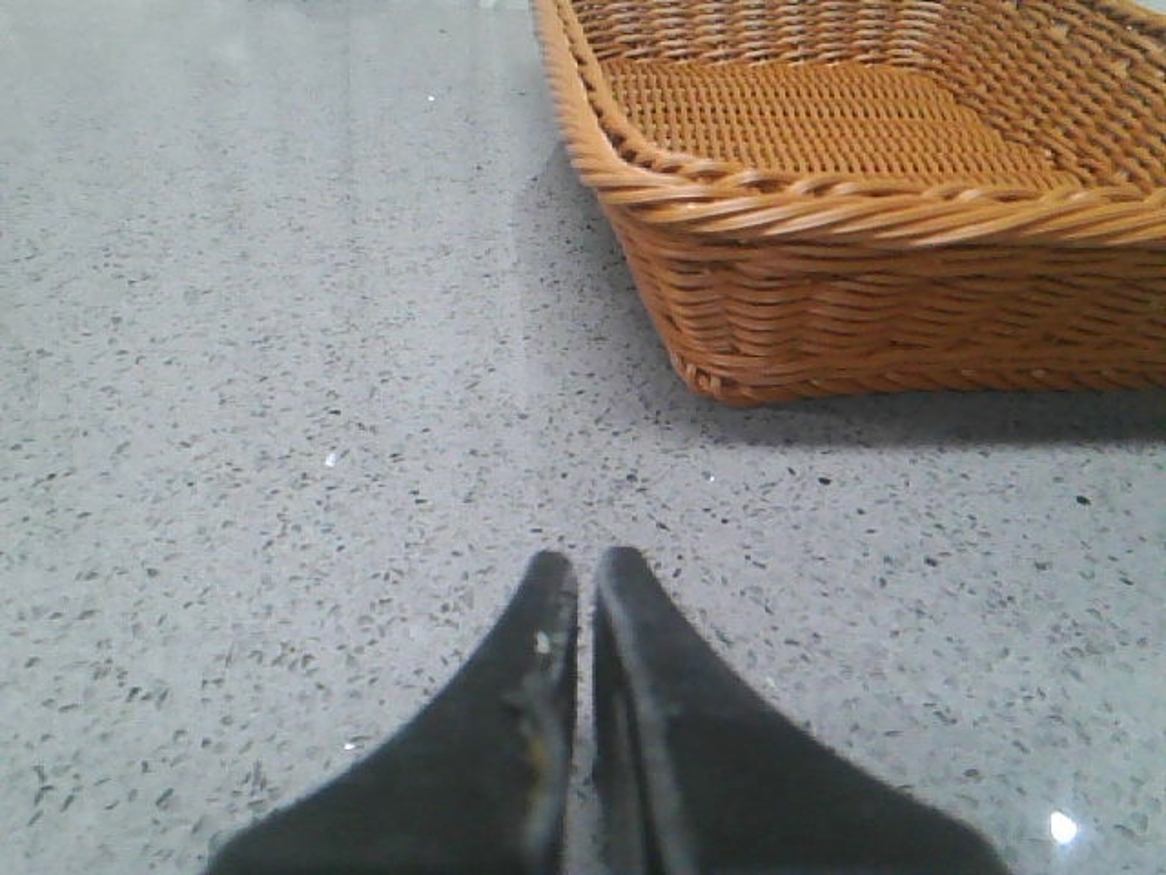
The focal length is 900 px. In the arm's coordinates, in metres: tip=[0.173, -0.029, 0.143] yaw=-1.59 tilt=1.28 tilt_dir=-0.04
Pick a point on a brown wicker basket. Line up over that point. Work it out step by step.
Brown wicker basket: at (875, 219)
Going straight down, the gripper lands at: (557, 812)
Error right in the picture: about 0.053 m
Error up in the picture: about 0.084 m
Picture right, in the arm's axes = (cos(yaw), sin(yaw)) = (cos(-1.59), sin(-1.59)) = (-0.019, -1.000)
Picture up, in the arm's axes = (-sin(yaw), cos(yaw)) = (1.000, -0.019)
Move = error right * picture right + error up * picture up = 0.053 * (-0.019, -1.000) + 0.084 * (1.000, -0.019) = (0.083, -0.055) m
New position = tip + move = (0.173, -0.029) + (0.083, -0.055) = (0.256, -0.084) m
Distance to move = sqrt(0.083^2 + (-0.055)^2) = 0.100 m
Lined up before moving (within 0.02 m)? 0.100 >= 0.02, so no
